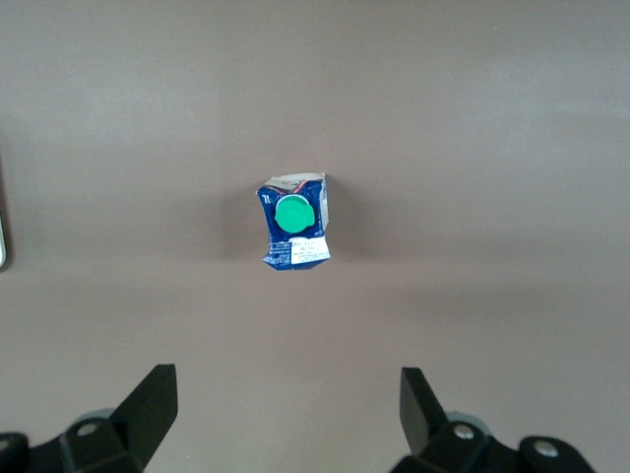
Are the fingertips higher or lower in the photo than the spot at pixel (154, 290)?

lower

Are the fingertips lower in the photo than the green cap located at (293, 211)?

yes

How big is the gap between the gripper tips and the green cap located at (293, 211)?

187 millimeters

